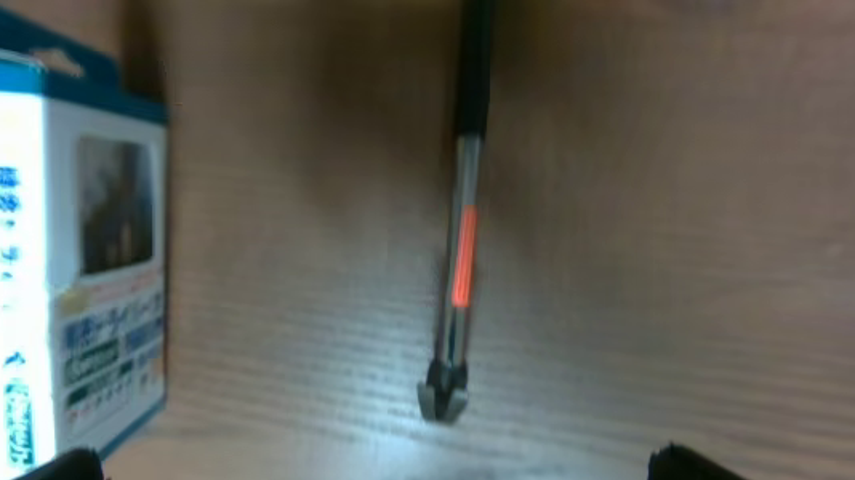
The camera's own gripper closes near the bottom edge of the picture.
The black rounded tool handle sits sixteen centimetres from the gripper's fingertips.
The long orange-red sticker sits eleven centimetres from the gripper's fingertips.
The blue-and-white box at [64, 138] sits thirteen centimetres from the gripper's fingertips.
